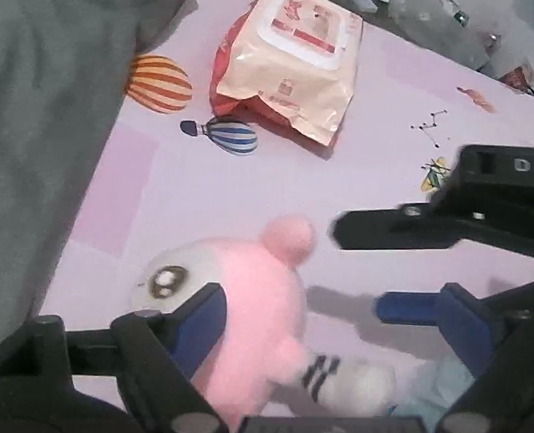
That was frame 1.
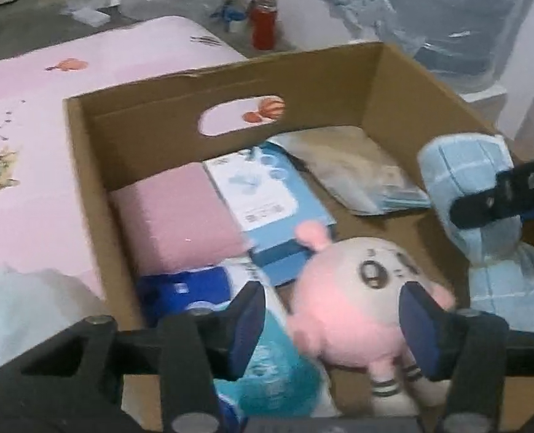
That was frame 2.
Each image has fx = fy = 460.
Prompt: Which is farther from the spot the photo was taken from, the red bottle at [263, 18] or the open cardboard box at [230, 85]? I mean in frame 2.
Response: the red bottle

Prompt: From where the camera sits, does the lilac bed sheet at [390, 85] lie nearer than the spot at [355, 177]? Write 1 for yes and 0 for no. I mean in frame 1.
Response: 0

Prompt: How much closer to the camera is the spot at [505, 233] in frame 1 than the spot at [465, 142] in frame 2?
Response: 12.0 centimetres

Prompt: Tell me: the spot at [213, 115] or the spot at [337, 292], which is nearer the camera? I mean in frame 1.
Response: the spot at [337, 292]

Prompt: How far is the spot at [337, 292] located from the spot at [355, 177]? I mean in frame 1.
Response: 11.0 centimetres

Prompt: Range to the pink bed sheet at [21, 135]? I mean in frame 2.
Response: 44.9 centimetres

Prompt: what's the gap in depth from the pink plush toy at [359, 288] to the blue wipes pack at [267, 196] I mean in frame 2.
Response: 11.7 centimetres

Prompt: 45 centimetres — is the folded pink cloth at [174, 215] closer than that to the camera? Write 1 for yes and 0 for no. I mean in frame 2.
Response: 1

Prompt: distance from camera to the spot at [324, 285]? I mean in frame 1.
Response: 30.0 centimetres

